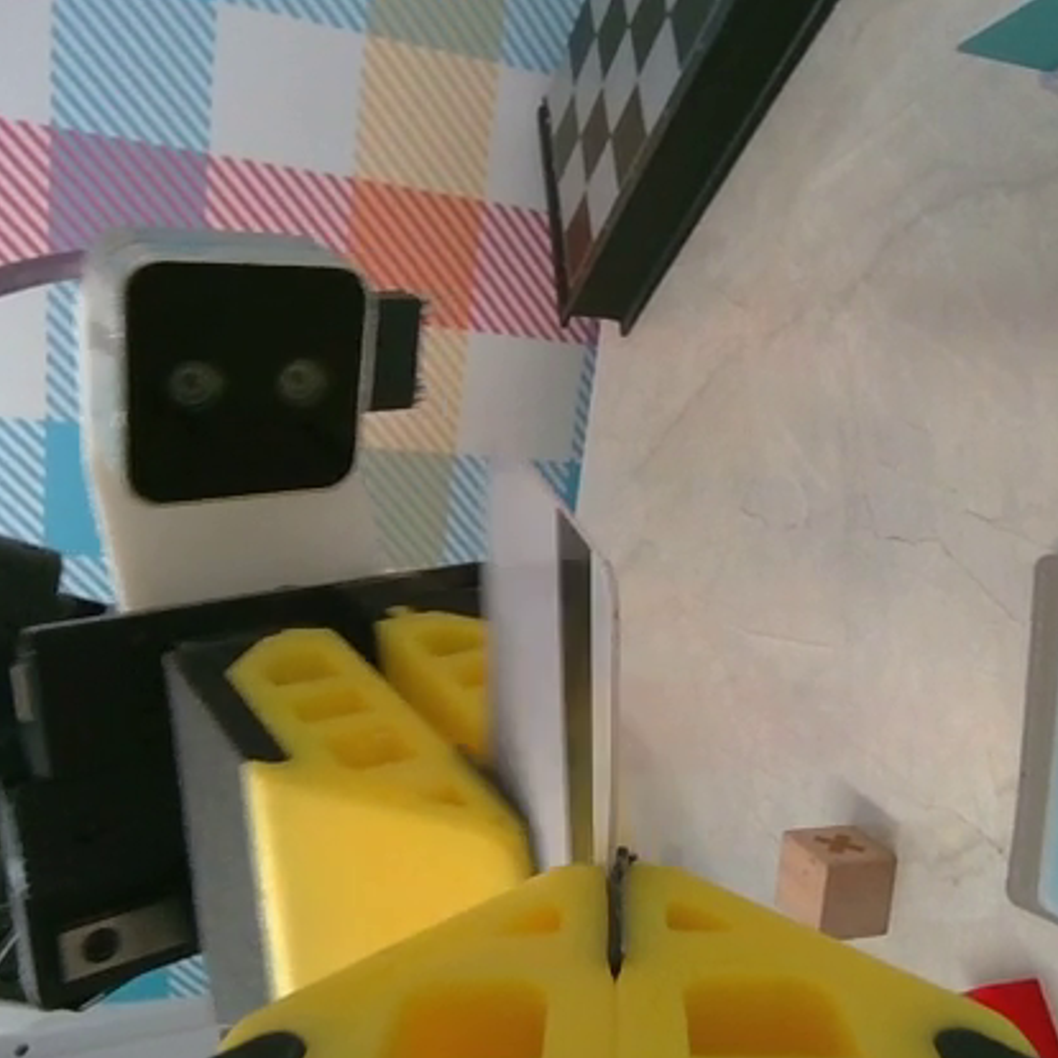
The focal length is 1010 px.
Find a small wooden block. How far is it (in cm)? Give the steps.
Position in the image: (834, 882)
Endpoints: (780, 873), (891, 889)
Size in the image = √((891 - 780)² + (889 - 873)²) = 112 px
Physical size ≈ 3.9 cm
Distance = focal length × physical size / size in the image = 1010 × 3.9 / 112 = 35.2 cm
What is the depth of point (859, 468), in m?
0.389
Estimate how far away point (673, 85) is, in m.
0.470
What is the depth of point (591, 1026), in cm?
6.3
